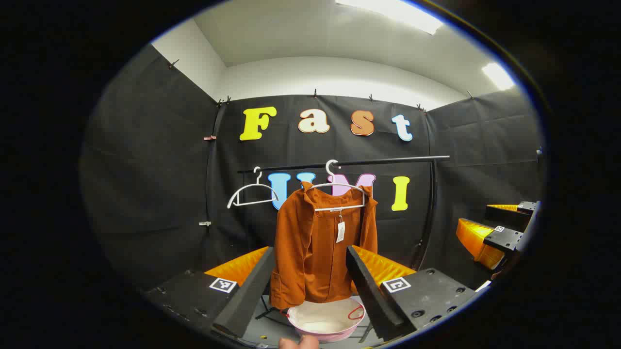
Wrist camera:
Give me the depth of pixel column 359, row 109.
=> 1105 millimeters
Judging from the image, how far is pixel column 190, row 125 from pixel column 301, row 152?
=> 936 millimeters
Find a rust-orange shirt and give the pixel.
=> column 319, row 247
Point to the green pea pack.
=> no green pea pack in view
